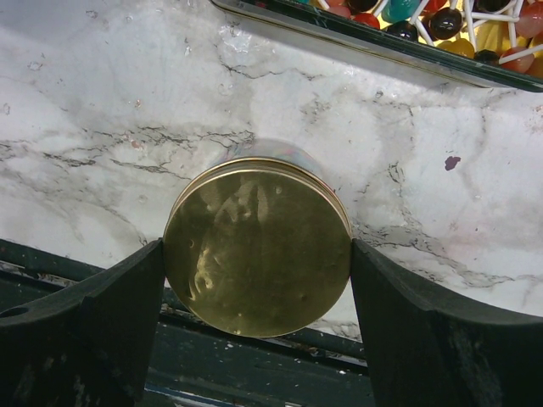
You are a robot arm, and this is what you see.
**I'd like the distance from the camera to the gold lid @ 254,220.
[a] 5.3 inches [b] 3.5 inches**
a

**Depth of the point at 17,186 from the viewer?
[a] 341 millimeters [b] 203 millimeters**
b

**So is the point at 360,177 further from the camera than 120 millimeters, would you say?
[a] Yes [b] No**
a

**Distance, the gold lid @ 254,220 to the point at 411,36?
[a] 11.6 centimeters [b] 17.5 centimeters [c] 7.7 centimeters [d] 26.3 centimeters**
a

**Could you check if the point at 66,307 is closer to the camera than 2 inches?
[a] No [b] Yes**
a

